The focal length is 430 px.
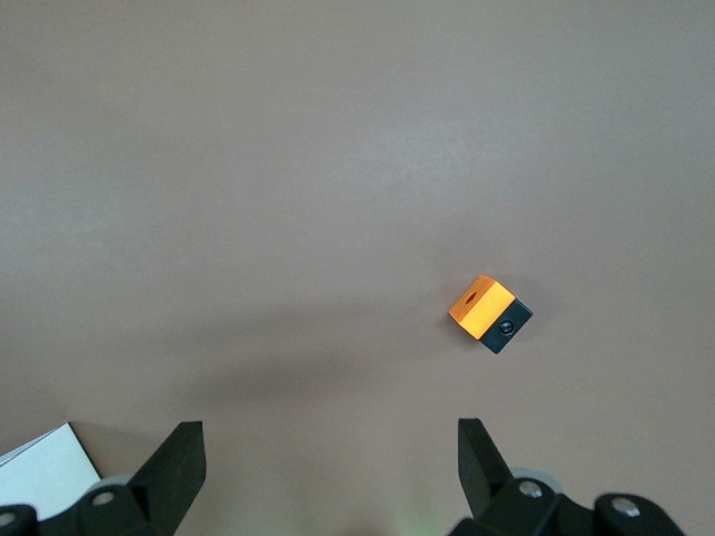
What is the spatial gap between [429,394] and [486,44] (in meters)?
0.494

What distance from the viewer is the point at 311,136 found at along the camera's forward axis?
1.942 feet

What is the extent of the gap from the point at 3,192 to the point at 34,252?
0.093m

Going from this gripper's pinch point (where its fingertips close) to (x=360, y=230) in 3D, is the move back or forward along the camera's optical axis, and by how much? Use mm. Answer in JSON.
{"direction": "forward", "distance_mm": 442}

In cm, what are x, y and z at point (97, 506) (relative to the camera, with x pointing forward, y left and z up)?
(10.1, 6.2, -5.6)

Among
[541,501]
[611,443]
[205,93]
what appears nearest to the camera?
[541,501]

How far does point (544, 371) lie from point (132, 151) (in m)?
0.665

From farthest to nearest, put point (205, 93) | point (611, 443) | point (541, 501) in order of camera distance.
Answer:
point (611, 443) → point (205, 93) → point (541, 501)

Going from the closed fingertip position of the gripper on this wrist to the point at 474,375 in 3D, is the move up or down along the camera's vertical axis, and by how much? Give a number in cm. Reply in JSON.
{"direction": "down", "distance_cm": 9.5}

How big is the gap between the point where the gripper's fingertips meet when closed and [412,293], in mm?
460

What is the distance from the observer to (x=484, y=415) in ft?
2.089

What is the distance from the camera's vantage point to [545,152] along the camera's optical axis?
58.9 centimetres

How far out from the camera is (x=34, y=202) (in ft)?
1.996

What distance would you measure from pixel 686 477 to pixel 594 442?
5.89 inches

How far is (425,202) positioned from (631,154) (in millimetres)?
290

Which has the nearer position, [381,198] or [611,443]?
[381,198]

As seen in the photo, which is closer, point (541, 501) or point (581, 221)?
point (541, 501)

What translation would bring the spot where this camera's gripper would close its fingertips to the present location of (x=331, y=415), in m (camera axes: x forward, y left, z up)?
(0.476, 0.032, -0.157)

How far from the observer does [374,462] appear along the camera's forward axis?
649 millimetres

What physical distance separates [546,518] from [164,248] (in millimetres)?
615

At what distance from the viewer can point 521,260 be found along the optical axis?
23.90 inches

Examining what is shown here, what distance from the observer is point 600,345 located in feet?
2.035

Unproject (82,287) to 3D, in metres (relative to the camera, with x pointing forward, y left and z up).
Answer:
(0.621, 0.403, -0.026)

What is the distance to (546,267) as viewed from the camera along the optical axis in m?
0.608

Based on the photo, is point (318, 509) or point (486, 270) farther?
point (318, 509)

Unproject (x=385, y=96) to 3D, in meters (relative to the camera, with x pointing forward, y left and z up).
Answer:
(0.584, -0.035, 0.235)

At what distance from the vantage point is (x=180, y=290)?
0.620 metres
